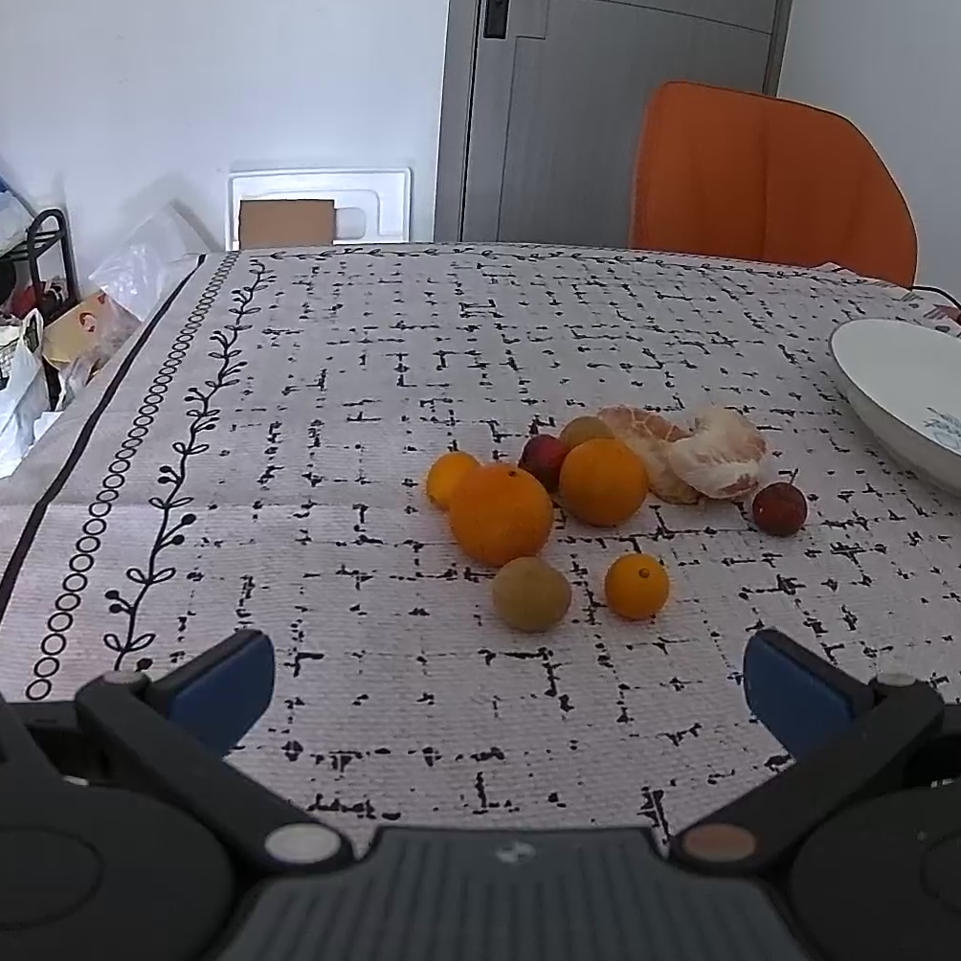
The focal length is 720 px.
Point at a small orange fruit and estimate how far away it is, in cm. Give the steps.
Position in the image: (634, 581)
Endpoints: (613, 610), (660, 562)
Apparent span = sqrt((660 - 613)^2 + (610 - 562)^2) = 67 px
True span ≈ 2.5 cm
Distance from the camera = focal length * true span / apparent span = 720 * 2.5 / 67 = 26.9 cm
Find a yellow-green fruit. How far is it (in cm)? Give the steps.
Position in the image: (532, 598)
Endpoints: (502, 567), (558, 623)
Apparent span = sqrt((558 - 502)^2 + (623 - 567)^2) = 79 px
True span ≈ 2.8 cm
Distance from the camera = focal length * true span / apparent span = 720 * 2.8 / 79 = 25.5 cm
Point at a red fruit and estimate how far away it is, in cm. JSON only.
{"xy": [777, 512], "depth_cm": 30.9}
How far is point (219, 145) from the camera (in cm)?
153.1
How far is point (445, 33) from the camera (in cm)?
147.4
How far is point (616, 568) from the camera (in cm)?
26.4
